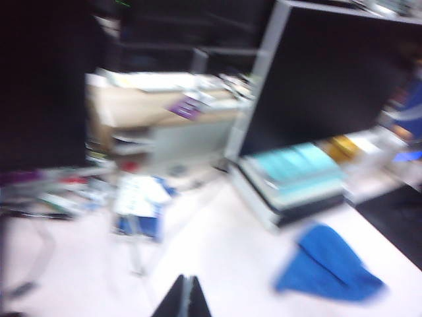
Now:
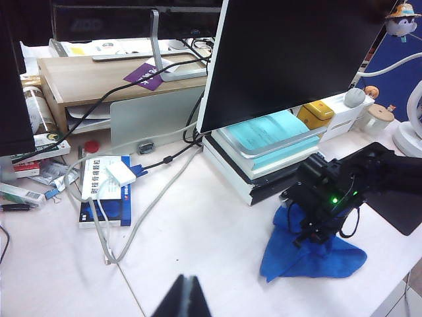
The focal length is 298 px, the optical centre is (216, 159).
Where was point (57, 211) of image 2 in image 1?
[96, 223]
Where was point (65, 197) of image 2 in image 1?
[103, 211]
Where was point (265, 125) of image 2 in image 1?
[292, 158]
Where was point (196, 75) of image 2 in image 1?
[231, 109]
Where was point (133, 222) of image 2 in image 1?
[161, 239]
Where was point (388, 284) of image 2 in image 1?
out of view
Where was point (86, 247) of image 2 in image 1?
[118, 258]
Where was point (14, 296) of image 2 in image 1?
[51, 296]
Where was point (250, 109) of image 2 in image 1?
[278, 142]
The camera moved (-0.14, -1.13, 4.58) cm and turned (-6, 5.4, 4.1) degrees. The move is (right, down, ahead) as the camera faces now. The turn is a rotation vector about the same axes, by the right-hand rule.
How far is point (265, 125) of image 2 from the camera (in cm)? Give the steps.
Match in image 1: (292, 158)
Lens distortion: small
Without the rotation = (292, 158) rotated by (6, -5.4, -4.1) degrees = (262, 123)
Disparity in x = 262 - 265 = -3 px, too small to triangulate
Depth by eye ≈ 82.1 cm
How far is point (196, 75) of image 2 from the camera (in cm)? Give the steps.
Match in image 1: (231, 109)
Lens distortion: small
Without the rotation = (231, 109) rotated by (6, -5.4, -4.1) degrees = (198, 76)
Disparity in x = 198 - 196 = 2 px, too small to triangulate
Depth by eye ≈ 86.7 cm
